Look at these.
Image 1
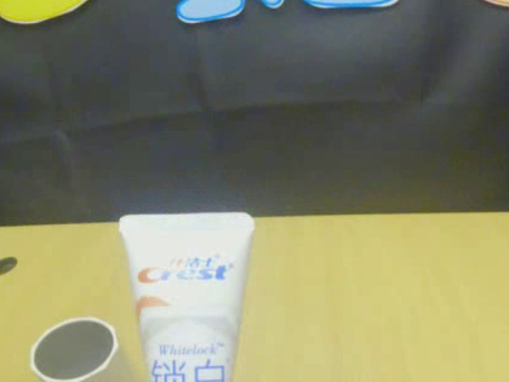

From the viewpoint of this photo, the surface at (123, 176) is 0.72 metres away.
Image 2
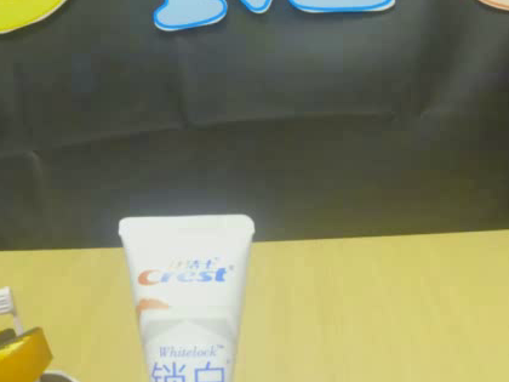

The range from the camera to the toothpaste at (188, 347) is 0.10 metres.
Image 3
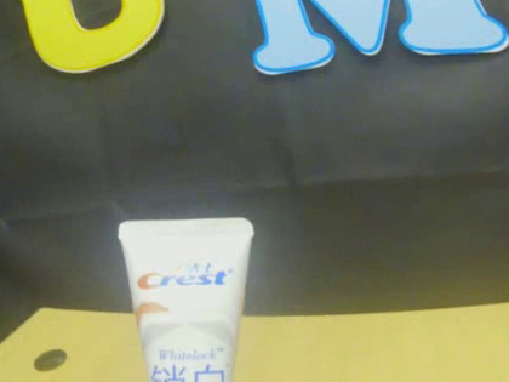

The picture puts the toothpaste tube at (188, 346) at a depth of 0.11 metres.
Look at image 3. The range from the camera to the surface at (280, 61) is 0.52 metres.
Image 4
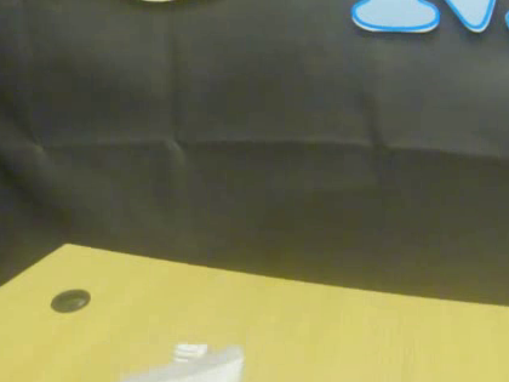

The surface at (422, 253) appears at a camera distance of 0.50 metres.
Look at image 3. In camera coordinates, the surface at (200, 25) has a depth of 0.53 metres.
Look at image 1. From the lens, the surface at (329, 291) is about 0.46 metres away.
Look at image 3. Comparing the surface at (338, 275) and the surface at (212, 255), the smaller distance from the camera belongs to the surface at (212, 255).
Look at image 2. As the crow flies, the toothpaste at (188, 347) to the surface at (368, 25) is 0.55 metres.
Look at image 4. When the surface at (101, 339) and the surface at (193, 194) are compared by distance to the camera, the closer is the surface at (101, 339).
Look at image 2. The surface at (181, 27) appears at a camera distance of 0.54 metres.
